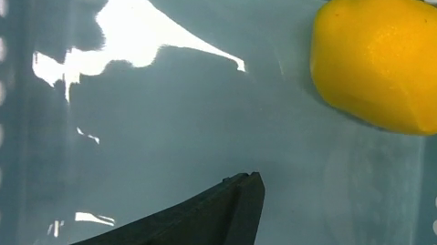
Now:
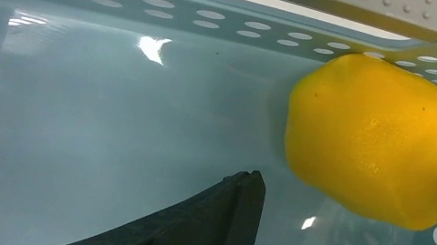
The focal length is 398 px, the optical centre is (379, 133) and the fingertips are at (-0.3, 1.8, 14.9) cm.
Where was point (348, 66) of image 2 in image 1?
out of view
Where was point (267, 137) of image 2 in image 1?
[296, 76]
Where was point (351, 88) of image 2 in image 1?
[365, 9]
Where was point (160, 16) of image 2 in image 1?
out of view
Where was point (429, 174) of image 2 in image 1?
[433, 80]
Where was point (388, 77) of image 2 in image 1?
out of view
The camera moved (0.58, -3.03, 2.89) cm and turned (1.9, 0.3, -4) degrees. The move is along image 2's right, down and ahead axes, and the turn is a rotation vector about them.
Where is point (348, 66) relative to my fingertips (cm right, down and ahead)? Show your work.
In image 1: out of view, so can't triangulate
Estimated depth ≈ 13.9 cm
Right of the camera = (x - centre x) · depth / focal length = (348 - 379) · 13.9 / 398 = -1.1 cm
Down from the camera = (y - centre y) · depth / focal length = (66 - 133) · 13.9 / 398 = -2.3 cm
Offset = (right, down, depth) - fingertips = (-1.1, -2.3, 13.9) - (-0.3, 1.8, 14.9) = (-0.8, -4.1, -1.0) cm
Between the fingers? no
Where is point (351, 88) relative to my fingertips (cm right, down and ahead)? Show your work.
In image 1: (365, 9)
Lens distortion: small
Corrected for the turn = (365, 9) rotated by (-1.9, -0.3, 4) degrees = (371, 23)
Shift in y = 23 - 88 = -65 px
Pixels from centre = 23 - 133 = -110 px
Depth = (focal length · move down - pixels from centre · move ahead) / shift = (398 · (-3.03) - (-110) · 2.89) / (-65) = (-1205.94 - (-317.9)) / (-65) = -888.04 / (-65) = 13.7 cm
Right of the camera = (x - centre x) · depth / focal length = (351 - 379) · 13.7 / 398 = -1.0 cm
Down from the camera = (y - centre y) · depth / focal length = (88 - 133) · 13.7 / 398 = -1.5 cm
Offset = (right, down, depth) - fingertips = (-1.0, -1.5, 13.7) - (-0.3, 1.8, 14.9) = (-0.7, -3.3, -1.2) cm
Between the fingers? no
